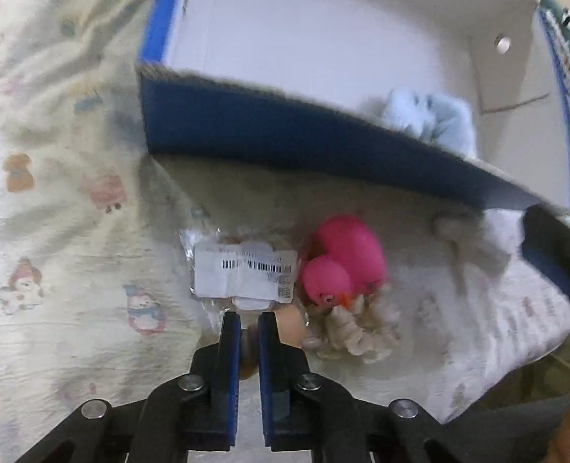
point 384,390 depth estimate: 194 millimeters
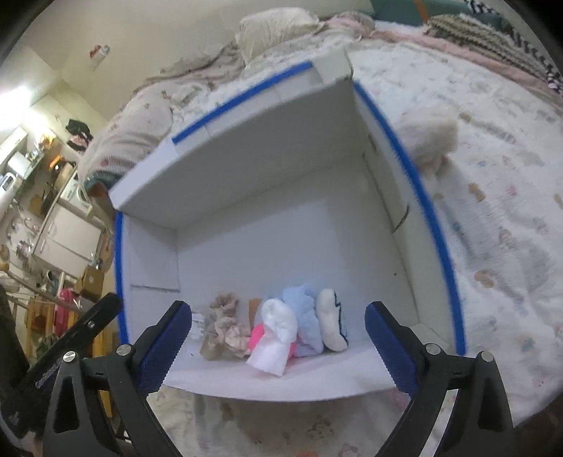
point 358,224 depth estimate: 239 millimeters
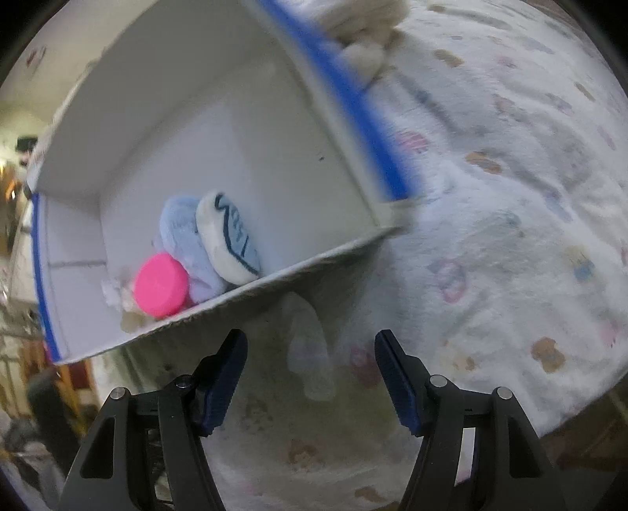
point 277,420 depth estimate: 149 millimeters
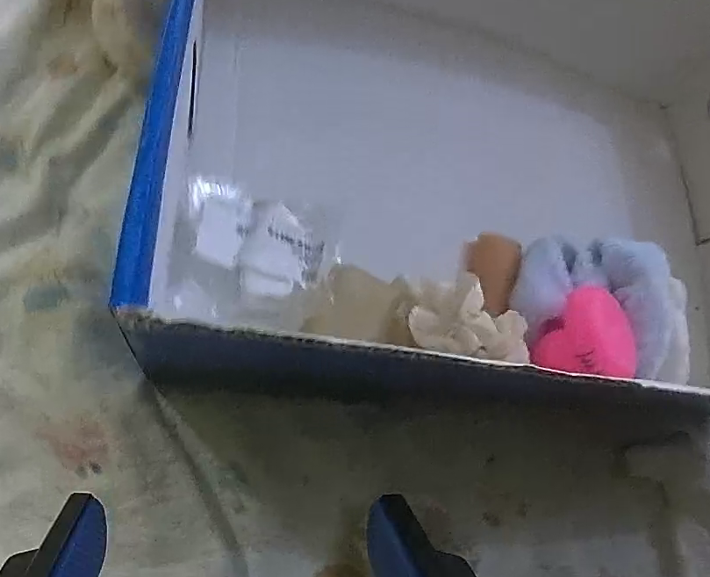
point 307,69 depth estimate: 258 millimeters
